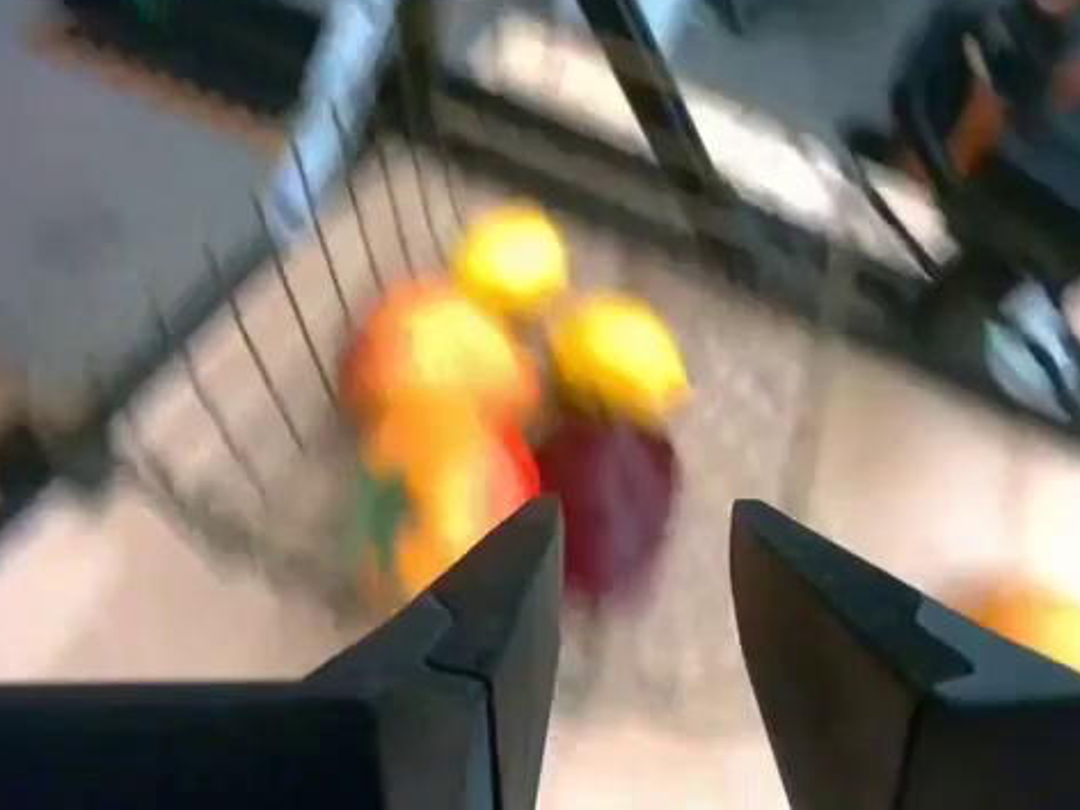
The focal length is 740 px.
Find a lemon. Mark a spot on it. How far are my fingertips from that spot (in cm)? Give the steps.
Where the fingertips would meet: at (656, 528), depth ≈ 10.9 cm
Lemon: at (513, 252), depth ≈ 36.9 cm
Forward = object depth - fingertip depth = 36.9 - 10.9 = 26.0 cm
Right of the fingertips ≈ -4.6 cm
Down from the fingertips ≈ -9.3 cm
Distance = √(forward² + right² + down²) = √(26.0² + (-4.6)² + (-9.3)²) = 28.0 cm
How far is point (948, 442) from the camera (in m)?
0.43
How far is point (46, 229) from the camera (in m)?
1.28
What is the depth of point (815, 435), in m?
0.41
